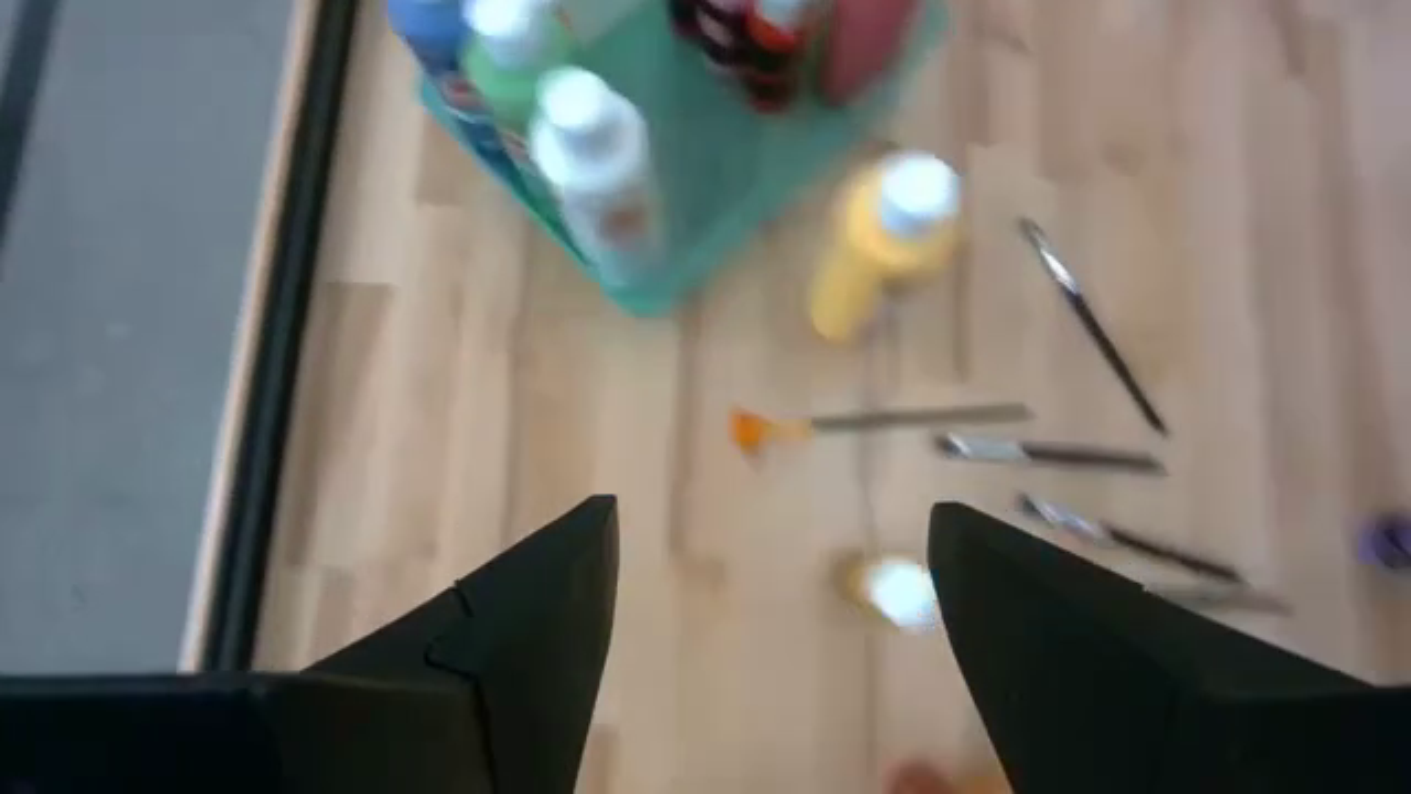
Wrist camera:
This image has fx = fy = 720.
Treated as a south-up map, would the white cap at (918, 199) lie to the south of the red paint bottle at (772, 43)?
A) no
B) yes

A

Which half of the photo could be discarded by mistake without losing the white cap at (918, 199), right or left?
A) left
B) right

A

